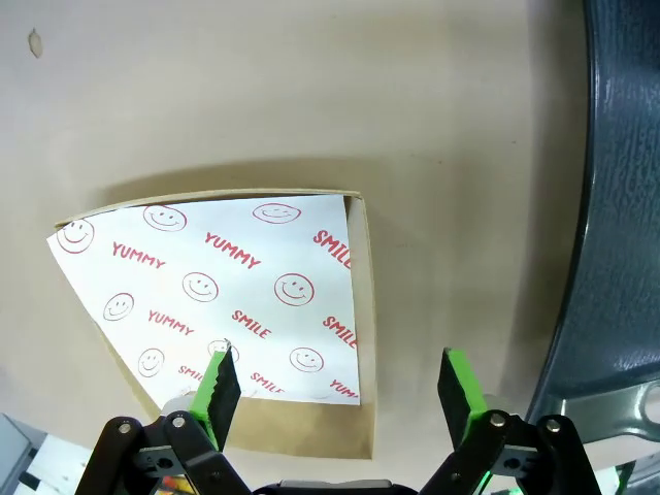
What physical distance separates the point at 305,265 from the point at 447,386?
0.248 feet

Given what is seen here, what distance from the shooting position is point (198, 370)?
0.20m

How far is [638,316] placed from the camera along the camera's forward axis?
0.14 m

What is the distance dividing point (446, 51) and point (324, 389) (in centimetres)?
17.1

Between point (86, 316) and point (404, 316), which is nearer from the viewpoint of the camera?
point (404, 316)

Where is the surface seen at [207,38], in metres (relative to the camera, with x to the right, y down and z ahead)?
(-0.045, -0.080, 0.117)

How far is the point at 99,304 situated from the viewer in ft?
0.49

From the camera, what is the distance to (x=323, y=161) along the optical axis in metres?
0.14

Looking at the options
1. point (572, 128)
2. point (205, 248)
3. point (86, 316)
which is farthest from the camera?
point (86, 316)

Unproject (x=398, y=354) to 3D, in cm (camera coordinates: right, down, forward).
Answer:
(3.3, 4.8, 17.7)

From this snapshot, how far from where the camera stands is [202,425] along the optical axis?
0.10 m

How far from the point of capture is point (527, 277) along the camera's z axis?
14.8 cm

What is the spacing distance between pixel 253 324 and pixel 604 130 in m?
0.18

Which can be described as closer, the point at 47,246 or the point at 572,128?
the point at 572,128

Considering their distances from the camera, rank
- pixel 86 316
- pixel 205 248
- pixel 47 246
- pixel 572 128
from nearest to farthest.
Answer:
pixel 572 128
pixel 205 248
pixel 47 246
pixel 86 316

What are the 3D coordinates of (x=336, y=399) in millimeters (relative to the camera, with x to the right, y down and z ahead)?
(3, 80, 198)

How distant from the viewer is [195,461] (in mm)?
74

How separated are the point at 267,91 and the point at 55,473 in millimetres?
669

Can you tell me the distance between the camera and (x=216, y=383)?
0.368 ft

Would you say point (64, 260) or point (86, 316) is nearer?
point (64, 260)

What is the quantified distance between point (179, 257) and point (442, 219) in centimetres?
11.2

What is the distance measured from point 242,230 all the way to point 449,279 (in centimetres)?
8.9

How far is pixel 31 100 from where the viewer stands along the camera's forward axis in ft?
0.43
